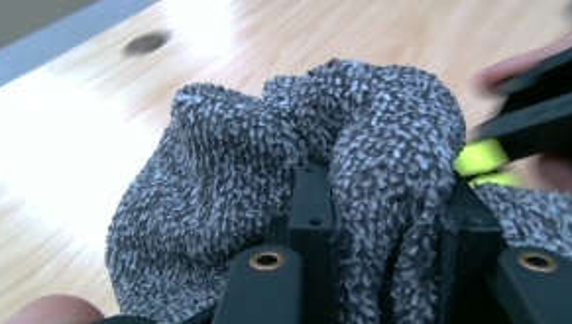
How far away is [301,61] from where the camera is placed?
40.3 cm

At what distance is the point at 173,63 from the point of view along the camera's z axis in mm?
449

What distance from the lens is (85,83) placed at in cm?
45.6

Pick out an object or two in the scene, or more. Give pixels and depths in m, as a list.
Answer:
- grey knitted cloth (378, 150): 0.085 m

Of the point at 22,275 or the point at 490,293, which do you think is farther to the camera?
the point at 22,275

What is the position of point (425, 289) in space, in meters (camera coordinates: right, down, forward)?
(0.027, 0.024, 0.078)

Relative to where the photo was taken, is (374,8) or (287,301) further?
(374,8)

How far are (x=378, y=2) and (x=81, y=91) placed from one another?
1.035 ft

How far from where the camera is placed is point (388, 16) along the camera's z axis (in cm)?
43.4

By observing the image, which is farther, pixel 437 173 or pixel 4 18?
pixel 4 18

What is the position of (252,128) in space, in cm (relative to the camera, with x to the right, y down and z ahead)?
(-0.8, -0.8, 10.9)

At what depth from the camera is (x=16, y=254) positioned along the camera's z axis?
29.7 centimetres

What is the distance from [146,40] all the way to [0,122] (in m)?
0.166

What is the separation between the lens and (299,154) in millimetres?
108

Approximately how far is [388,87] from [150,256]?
0.078m

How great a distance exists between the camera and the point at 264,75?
15.68 inches

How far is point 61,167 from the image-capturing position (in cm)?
35.8
